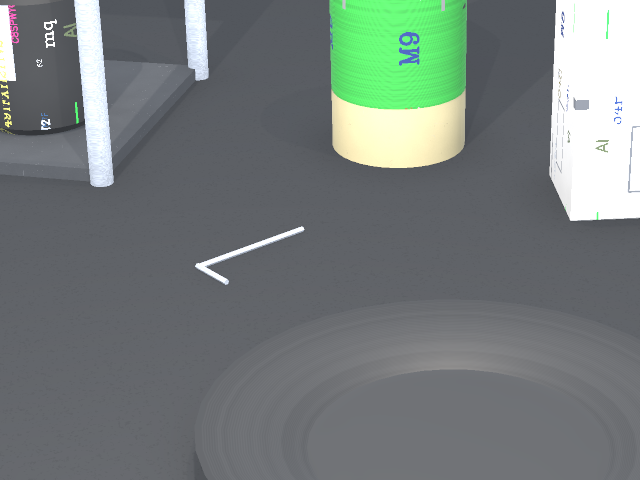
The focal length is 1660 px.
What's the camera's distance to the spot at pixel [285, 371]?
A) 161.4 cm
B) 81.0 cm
B
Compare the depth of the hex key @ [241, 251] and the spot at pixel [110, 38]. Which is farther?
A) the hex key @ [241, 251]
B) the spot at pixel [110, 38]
B
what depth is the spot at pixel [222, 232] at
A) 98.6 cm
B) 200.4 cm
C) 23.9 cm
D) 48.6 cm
A
